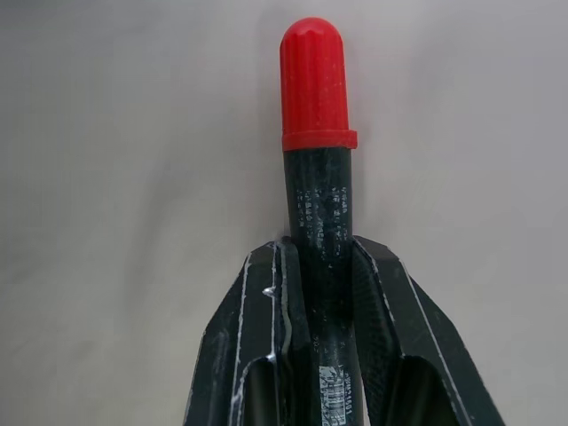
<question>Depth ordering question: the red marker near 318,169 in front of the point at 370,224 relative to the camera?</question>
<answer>yes</answer>
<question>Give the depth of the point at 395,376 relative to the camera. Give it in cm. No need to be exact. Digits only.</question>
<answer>6</answer>
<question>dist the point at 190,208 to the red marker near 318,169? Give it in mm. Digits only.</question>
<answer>41</answer>
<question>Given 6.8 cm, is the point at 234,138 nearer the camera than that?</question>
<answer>no</answer>
